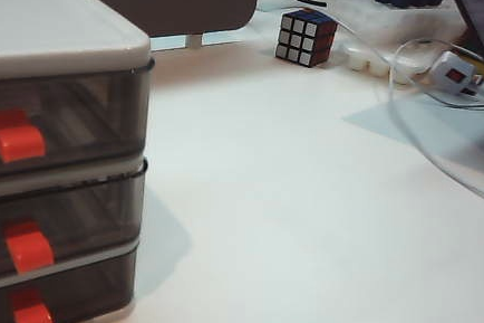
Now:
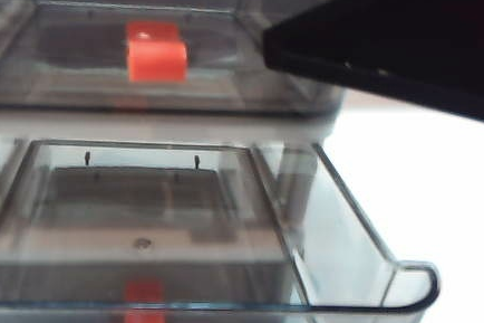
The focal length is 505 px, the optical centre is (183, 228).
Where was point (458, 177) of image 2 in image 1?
[231, 138]
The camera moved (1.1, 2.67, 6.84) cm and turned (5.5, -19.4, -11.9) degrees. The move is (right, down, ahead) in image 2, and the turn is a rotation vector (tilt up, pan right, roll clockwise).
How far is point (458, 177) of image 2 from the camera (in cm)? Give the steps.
Same point in image 1: (231, 138)
Lens distortion: small
Corrected for the turn = (231, 138) rotated by (-5.5, 19.4, 11.9) degrees = (429, 213)
Disparity in y = 213 − 177 = 36 px
Pixels from centre = 213 − 228 = -15 px
Depth = (focal length × move down − pixels from centre × move ahead) / disparity = (505 × 2.67 − (-15) × 6.84) / 36 = (1348.35 − (-102.6)) / 36 = 1450.95 / 36 = 40.3 cm
